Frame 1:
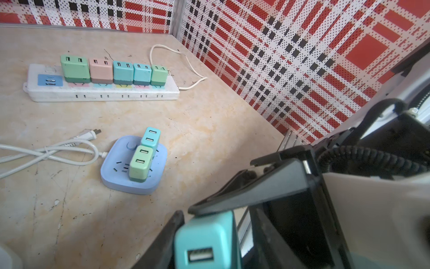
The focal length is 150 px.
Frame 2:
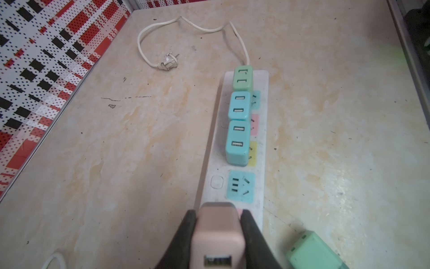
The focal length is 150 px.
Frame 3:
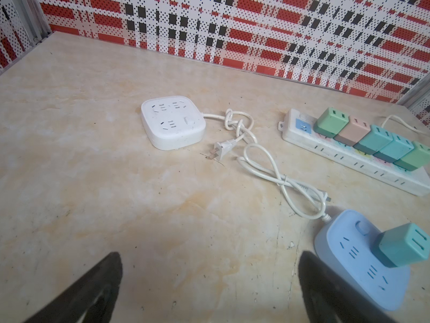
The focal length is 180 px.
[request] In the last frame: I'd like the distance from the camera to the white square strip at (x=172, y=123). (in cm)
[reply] about 29.8 centimetres
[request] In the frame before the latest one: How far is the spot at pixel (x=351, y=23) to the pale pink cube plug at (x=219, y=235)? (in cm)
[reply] about 43.2 centimetres
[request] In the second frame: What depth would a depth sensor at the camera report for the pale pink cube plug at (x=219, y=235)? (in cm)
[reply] about 6.9 centimetres
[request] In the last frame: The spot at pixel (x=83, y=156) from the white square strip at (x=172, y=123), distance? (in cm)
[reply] about 13.9 centimetres
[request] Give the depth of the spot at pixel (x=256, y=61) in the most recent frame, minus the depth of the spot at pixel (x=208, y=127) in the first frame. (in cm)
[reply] 13.3 centimetres
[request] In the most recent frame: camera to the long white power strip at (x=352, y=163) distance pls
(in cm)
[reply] about 37.8 centimetres
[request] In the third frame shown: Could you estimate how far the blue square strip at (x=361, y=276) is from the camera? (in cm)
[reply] about 22.5 centimetres
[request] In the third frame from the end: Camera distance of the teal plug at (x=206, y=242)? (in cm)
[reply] about 6.9 centimetres
